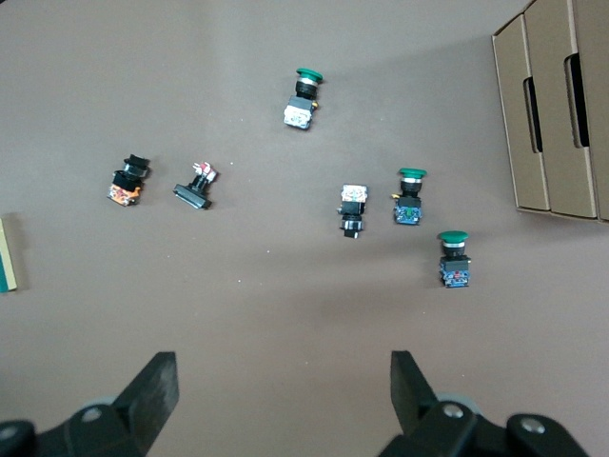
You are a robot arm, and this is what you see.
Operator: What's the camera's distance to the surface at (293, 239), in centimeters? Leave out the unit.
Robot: 56.3
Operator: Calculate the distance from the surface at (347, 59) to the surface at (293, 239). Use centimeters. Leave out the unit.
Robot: 27.2
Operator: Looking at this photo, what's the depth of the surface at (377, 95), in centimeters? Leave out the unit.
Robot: 52.4
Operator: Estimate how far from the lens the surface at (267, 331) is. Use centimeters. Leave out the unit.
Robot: 58.8
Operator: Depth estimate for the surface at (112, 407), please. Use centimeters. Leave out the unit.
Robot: 11.0
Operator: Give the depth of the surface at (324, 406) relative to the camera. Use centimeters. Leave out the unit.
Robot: 59.5
